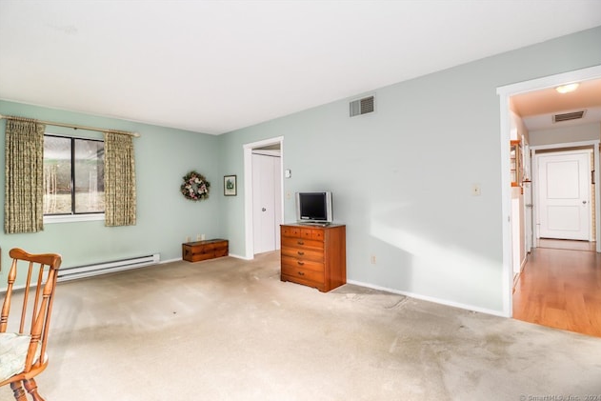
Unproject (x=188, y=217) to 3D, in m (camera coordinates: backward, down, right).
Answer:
(-5.83, 0.33, -2.19)

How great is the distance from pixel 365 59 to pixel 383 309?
255 centimetres

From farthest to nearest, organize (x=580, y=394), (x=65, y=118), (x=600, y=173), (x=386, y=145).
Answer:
(x=600, y=173), (x=65, y=118), (x=386, y=145), (x=580, y=394)

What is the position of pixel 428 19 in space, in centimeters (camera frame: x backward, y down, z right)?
(-230, -139, 98)

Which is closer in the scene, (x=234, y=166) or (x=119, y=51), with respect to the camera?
(x=119, y=51)

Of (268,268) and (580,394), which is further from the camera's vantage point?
(268,268)

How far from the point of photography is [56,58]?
111 inches

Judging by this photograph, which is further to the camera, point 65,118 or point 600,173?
point 600,173

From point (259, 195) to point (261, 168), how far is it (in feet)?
1.87

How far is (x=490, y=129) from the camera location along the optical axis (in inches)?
116

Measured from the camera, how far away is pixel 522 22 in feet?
7.73

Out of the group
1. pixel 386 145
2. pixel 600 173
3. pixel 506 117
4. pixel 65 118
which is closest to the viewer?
pixel 506 117

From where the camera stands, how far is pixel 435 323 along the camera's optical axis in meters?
2.77

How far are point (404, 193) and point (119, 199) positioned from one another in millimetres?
4367

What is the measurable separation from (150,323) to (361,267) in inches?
98.9

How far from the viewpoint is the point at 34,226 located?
13.5 feet

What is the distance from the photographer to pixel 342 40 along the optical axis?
8.51 feet

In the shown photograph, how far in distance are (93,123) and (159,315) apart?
3425 mm

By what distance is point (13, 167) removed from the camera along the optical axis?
13.0ft

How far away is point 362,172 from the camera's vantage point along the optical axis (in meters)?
3.93

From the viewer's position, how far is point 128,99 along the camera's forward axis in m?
3.99

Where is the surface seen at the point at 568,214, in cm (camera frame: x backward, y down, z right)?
(-728, 35, 650)

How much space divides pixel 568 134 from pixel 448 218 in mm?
4883
